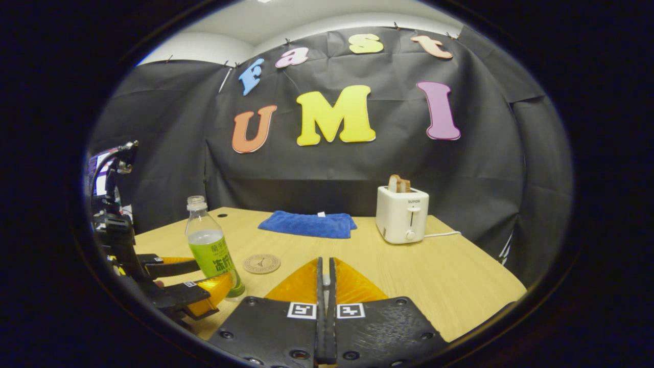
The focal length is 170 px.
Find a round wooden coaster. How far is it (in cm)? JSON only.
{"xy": [261, 264], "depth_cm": 35.5}
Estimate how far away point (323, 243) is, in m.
0.491
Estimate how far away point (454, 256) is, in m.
0.322
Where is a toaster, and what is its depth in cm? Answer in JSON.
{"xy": [402, 213], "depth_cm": 42.7}
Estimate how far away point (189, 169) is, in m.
0.951
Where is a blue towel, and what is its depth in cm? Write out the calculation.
Pixel: (306, 225)
Edge pixels: (262, 222), (356, 226)
Size in the image = √((356 - 262)² + (226 - 222)²) = 94 px
Physical size ≈ 37.3 cm
Distance = focal length · physical size / size in the image = 170 · 37.3 / 94 = 67.5 cm
